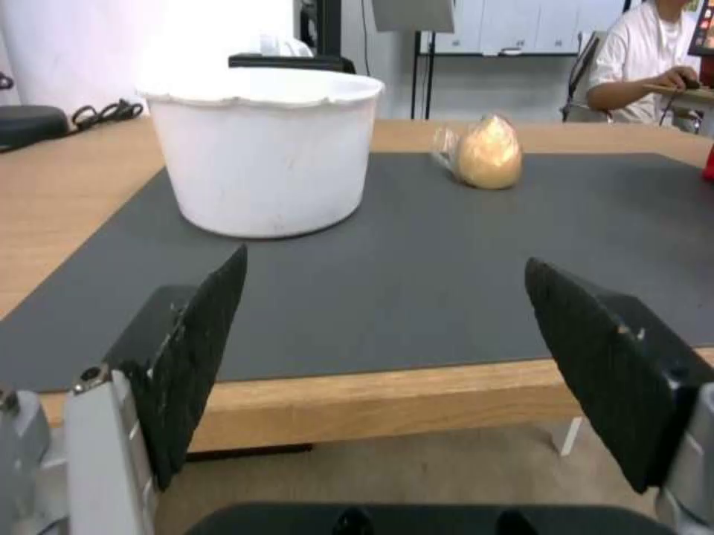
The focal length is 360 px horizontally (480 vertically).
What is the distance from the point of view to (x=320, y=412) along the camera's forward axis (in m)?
0.192

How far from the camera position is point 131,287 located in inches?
9.86

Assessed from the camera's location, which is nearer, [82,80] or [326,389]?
[326,389]

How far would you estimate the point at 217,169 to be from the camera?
279 mm

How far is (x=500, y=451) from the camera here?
46.06 inches

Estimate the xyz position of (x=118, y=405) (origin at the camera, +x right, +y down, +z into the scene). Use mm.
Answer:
(-46, 20, 70)

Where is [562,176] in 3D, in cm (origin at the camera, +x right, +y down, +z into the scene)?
(27.7, -9.3, 48.2)

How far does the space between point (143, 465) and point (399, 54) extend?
10.123 ft

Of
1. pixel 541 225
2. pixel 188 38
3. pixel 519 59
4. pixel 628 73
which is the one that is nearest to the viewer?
pixel 541 225

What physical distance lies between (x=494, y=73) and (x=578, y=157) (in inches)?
108.90

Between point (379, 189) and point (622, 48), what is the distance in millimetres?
2072

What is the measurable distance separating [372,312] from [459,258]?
0.323 feet

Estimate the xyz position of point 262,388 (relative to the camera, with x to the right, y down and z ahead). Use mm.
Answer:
(-50, 48, 193)

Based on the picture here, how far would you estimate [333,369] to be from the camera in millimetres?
201

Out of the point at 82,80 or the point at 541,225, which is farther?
the point at 82,80

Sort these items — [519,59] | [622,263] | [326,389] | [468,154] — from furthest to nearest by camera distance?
[519,59]
[468,154]
[622,263]
[326,389]

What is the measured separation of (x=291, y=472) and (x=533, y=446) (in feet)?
2.590

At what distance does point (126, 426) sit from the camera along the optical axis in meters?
0.069

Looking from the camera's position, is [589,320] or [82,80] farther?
[82,80]

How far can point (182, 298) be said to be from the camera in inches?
3.74

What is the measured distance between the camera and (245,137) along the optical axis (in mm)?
266

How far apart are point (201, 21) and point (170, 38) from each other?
0.212ft

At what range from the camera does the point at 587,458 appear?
3.789ft
